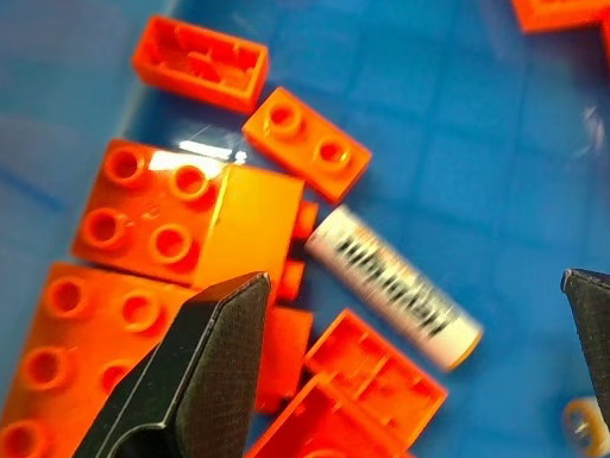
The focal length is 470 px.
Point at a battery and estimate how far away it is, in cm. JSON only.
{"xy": [392, 286], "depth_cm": 11.7}
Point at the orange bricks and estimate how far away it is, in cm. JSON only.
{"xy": [195, 202], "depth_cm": 11.2}
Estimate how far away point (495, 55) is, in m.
0.145
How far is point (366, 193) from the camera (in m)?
0.132
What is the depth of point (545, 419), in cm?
12.4
